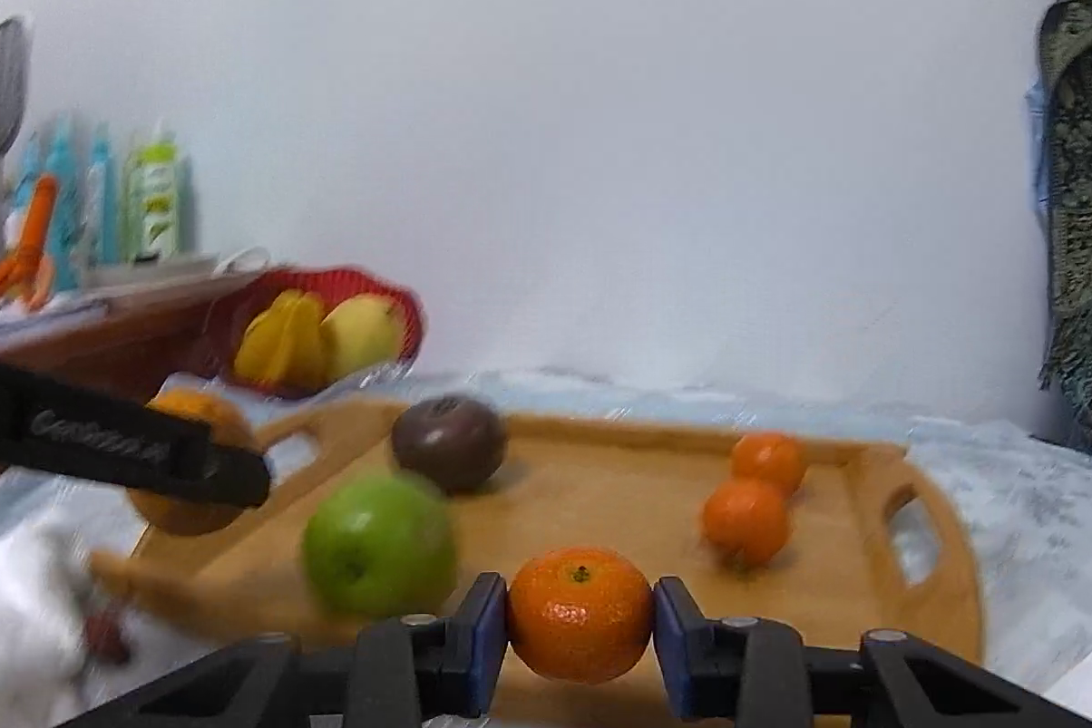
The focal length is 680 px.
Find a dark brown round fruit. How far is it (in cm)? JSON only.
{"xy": [449, 433], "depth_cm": 35.4}
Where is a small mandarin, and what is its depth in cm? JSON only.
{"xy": [580, 615], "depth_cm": 12.9}
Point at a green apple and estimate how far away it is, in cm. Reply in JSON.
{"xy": [376, 547], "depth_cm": 22.1}
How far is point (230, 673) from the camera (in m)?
0.079
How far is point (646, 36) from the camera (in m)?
0.678
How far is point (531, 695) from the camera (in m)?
0.200
